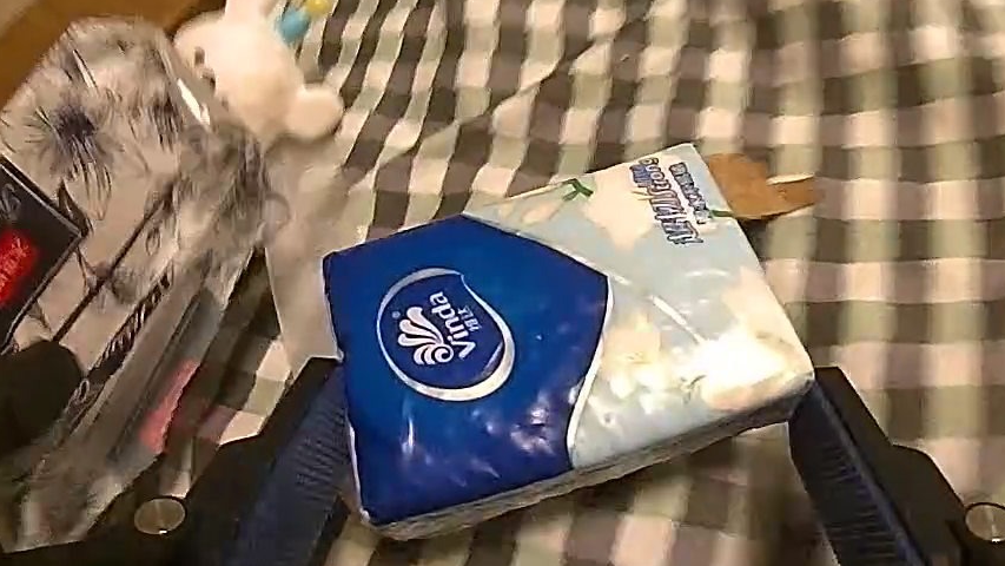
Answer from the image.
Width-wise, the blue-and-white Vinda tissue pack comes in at 6.9 cm.
